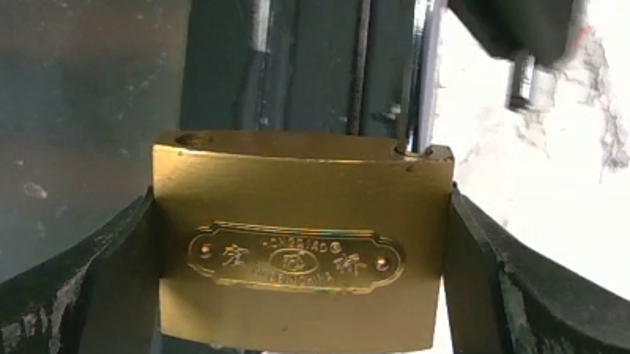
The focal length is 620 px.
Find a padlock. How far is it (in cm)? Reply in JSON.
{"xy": [303, 239], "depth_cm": 13.5}
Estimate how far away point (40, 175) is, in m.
0.479
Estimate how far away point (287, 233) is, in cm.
13.5
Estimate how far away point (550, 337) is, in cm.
7.2
